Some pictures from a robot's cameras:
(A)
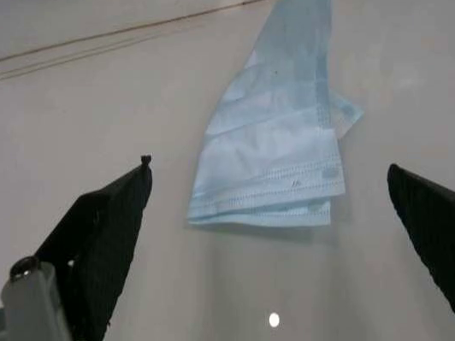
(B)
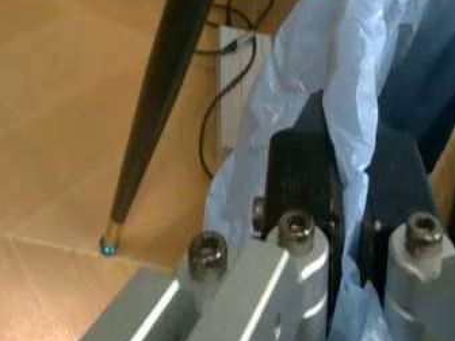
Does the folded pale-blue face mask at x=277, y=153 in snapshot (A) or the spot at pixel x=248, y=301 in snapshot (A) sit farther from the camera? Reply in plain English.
The folded pale-blue face mask at x=277, y=153 in snapshot (A), by depth.
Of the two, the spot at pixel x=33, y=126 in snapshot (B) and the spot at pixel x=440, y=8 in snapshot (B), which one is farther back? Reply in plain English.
Looks like the spot at pixel x=33, y=126 in snapshot (B).
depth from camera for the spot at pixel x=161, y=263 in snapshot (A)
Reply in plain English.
The camera is 0.158 m from the spot at pixel x=161, y=263 in snapshot (A).
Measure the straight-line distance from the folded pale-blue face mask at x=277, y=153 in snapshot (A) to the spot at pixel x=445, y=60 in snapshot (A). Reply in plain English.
It's about 0.136 m.
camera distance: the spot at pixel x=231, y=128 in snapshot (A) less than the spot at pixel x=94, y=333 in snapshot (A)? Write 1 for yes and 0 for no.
0
